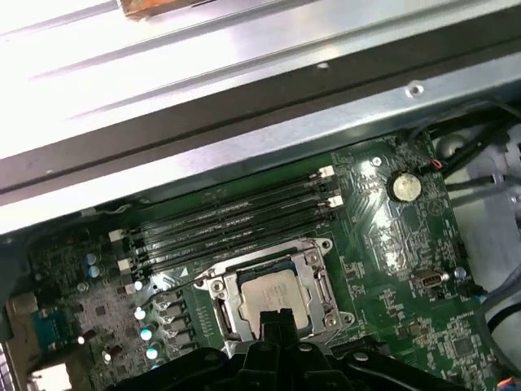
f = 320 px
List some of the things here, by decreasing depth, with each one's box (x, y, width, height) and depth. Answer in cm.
black cable: [445, 176, 50, 15]; 24.8 cm
black cable: [427, 108, 78, 32]; 24.7 cm
black cable: [503, 174, 18, 11]; 24.2 cm
black cable: [442, 117, 77, 61]; 24.1 cm
green motherboard: [30, 134, 466, 256]; 23.0 cm
silver CPU processor: [195, 238, 154, 110]; 22.3 cm

